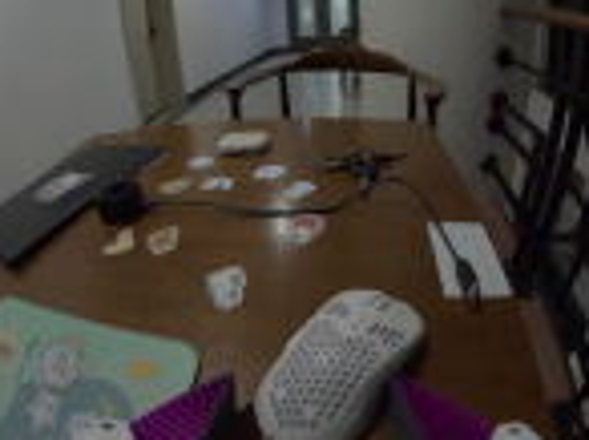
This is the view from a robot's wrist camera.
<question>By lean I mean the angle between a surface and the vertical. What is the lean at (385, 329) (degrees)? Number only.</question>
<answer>66</answer>
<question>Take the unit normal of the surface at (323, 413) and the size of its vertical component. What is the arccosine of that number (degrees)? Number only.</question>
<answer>34</answer>
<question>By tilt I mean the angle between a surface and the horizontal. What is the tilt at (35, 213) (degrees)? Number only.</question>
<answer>2</answer>
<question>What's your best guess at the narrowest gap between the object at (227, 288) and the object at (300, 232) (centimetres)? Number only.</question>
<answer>5</answer>
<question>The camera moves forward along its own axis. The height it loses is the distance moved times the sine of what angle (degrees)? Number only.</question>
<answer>34</answer>
